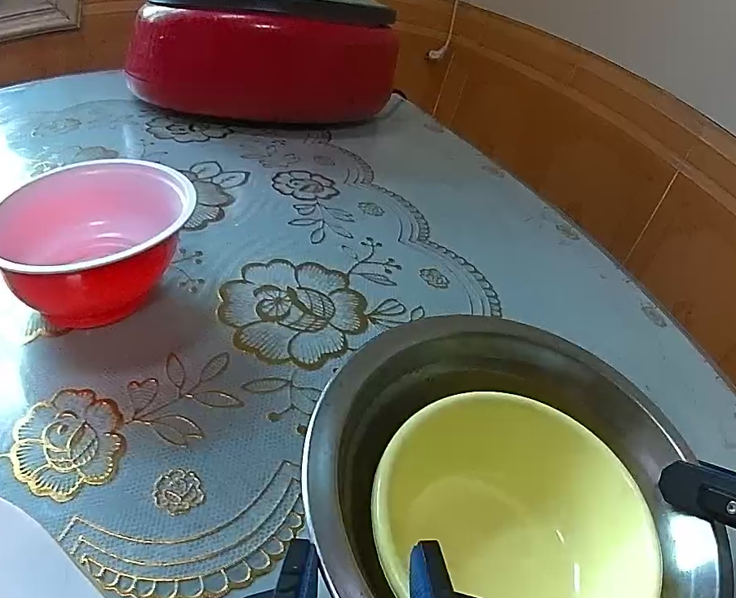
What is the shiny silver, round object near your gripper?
It is a metal basin.
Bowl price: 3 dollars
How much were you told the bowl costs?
The bowl costs 3 dollars.
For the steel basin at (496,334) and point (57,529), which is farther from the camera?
The steel basin at (496,334) is the farther one.
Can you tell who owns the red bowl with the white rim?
No, I can't tell.
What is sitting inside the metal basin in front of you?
A yellow bowl.
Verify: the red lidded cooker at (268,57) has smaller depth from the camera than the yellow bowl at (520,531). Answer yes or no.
no
